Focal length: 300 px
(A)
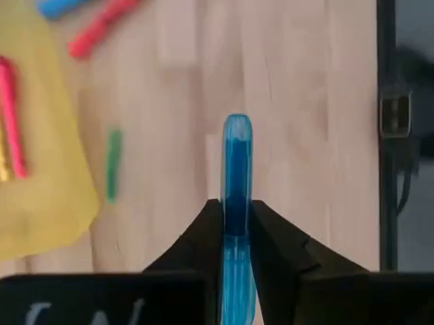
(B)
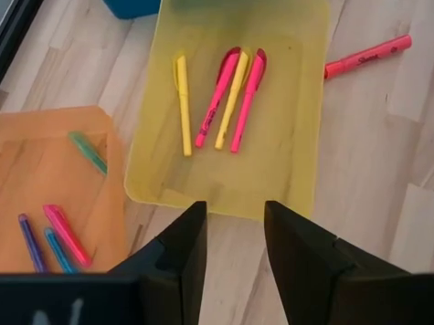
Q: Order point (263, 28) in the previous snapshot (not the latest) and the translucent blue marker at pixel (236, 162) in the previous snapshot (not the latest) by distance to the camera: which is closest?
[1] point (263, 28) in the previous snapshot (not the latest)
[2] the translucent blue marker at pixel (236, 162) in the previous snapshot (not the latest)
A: 2
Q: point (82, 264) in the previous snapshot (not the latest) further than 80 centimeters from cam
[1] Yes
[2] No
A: 2
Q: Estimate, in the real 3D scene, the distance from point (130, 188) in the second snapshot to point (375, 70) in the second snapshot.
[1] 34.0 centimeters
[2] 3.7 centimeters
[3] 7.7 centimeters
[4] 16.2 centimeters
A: 1
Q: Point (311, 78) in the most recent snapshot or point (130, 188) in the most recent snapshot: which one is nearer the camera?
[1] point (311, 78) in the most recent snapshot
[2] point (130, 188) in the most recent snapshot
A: 2
